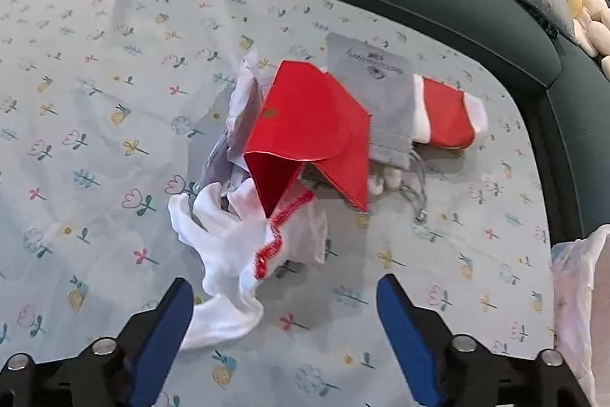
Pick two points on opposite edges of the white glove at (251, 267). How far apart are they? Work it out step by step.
Physical size ≈ 8.1 cm
Edge pixels: (244, 181), (257, 323)
Size in the image = √((257 − 244)² + (323 − 181)²) = 143 px
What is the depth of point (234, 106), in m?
0.196
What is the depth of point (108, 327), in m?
0.159
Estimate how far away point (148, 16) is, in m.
0.285
